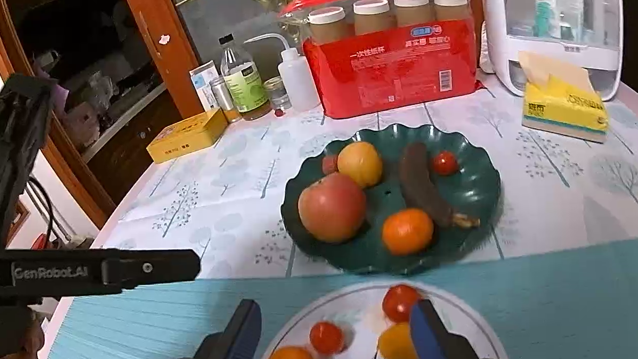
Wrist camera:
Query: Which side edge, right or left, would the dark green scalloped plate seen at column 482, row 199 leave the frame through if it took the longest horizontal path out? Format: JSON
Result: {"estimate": "left"}
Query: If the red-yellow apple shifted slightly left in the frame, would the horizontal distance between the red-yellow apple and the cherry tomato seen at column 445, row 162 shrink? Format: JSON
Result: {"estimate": "no"}
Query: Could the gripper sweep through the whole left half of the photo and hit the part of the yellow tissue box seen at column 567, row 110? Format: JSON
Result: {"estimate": "no"}
